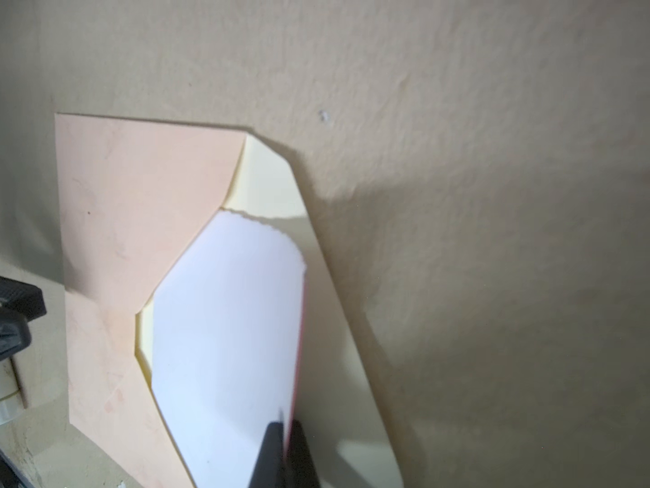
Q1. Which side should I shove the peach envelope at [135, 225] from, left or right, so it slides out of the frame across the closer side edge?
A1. Right

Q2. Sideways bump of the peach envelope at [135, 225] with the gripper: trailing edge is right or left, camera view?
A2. Right

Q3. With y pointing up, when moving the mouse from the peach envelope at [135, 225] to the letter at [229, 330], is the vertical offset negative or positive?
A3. Negative

